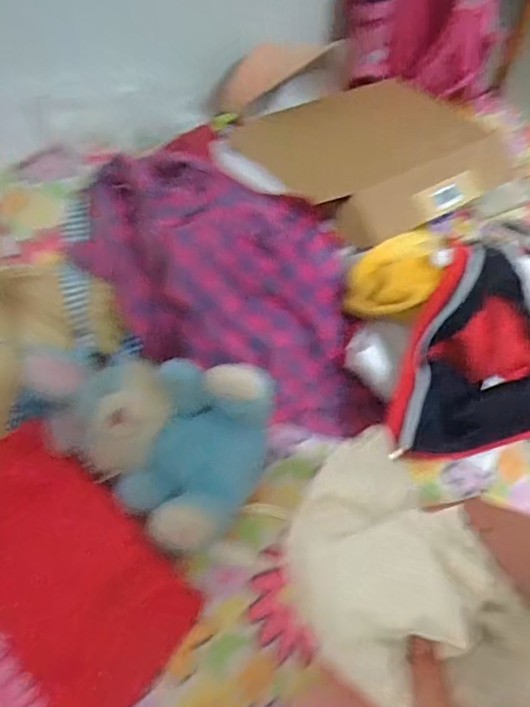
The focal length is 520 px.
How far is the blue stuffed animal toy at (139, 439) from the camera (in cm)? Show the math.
Edges: (25, 390), (273, 390)
Actual size ≈ 27.5 cm
Size in the image = 273 − 25 = 248 px
Distance = focal length × actual size / size in the image = 520 × 27.5 / 248 = 57.7 cm
